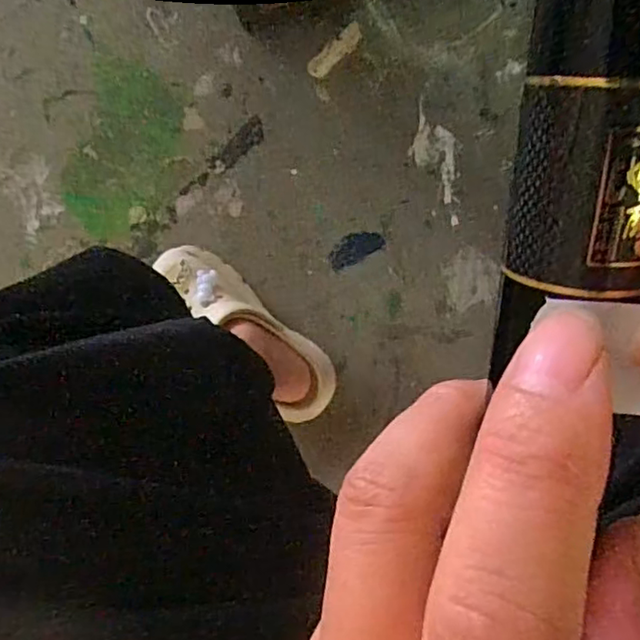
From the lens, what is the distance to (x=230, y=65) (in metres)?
0.76

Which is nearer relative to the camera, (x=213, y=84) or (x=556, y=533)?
(x=556, y=533)

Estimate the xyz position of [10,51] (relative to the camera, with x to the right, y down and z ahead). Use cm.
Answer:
(-40.8, -35.3, 80.0)

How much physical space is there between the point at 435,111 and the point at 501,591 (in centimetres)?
73.6

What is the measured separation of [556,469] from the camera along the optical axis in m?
0.08

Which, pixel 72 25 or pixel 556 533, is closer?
pixel 556 533

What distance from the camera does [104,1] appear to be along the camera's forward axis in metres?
0.78

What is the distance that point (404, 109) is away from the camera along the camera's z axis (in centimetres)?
74.6

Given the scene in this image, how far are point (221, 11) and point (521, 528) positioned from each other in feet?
2.66

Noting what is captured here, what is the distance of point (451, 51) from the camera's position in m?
0.74

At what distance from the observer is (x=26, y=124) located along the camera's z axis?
0.79m

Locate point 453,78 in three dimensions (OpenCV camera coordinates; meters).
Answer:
(0.163, -0.295, 0.739)

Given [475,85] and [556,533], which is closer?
[556,533]

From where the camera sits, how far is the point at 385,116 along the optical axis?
29.41 inches

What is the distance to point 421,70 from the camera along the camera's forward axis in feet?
2.45

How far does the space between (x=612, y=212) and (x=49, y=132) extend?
33.03 inches

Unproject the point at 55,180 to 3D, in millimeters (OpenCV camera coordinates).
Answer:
(-343, -181, 789)

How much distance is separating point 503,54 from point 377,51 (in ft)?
0.50

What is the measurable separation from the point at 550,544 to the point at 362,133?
0.72 metres

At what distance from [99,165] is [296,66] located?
0.28 m

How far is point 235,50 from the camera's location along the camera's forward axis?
76.2cm
